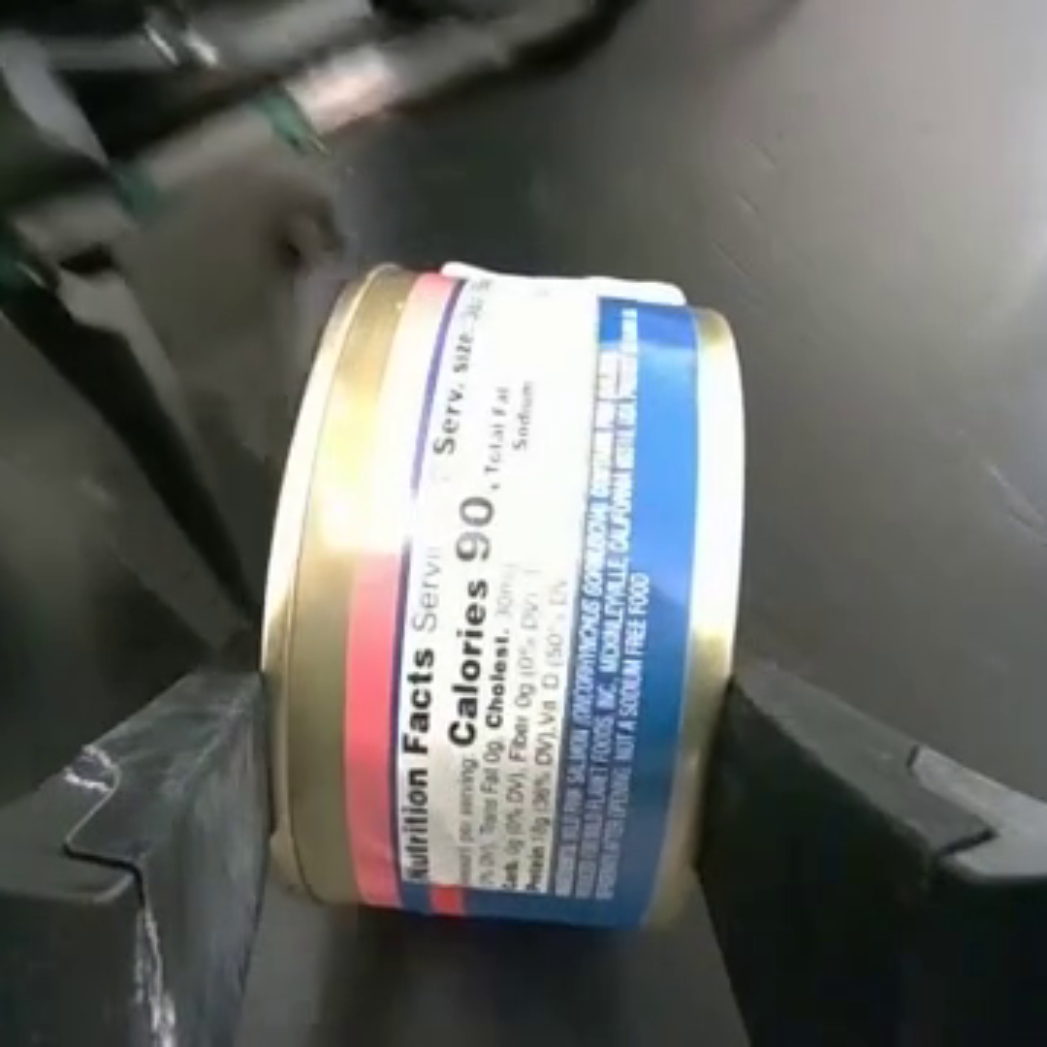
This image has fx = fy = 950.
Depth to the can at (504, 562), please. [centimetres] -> 9.0 centimetres or so.
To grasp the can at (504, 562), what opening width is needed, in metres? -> The can at (504, 562): about 0.045 metres.
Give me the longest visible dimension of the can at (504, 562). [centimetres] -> Best guess, 7.1 centimetres.
